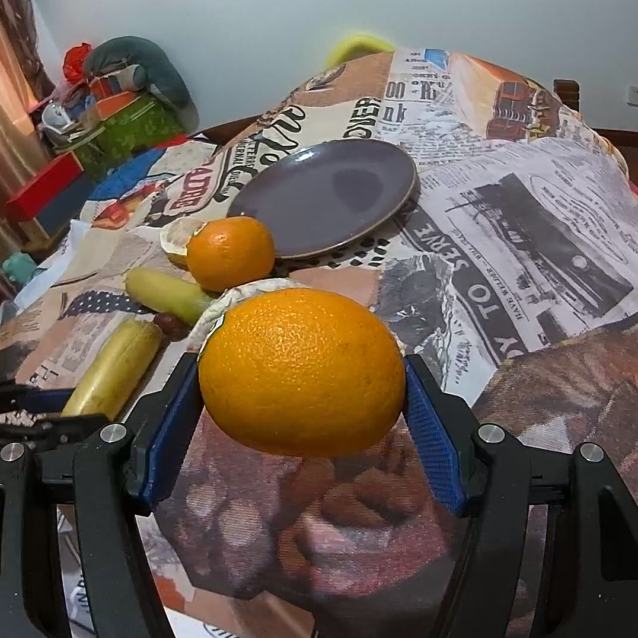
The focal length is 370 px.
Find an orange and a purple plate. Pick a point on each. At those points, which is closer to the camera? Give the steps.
Orange: at (301, 372), depth: about 8.5 cm
Purple plate: at (331, 193), depth: about 37.0 cm
Depths: 8.5 < 37.0
Answer: orange
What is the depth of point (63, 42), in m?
1.537
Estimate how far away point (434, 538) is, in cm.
12.4
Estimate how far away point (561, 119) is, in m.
0.417
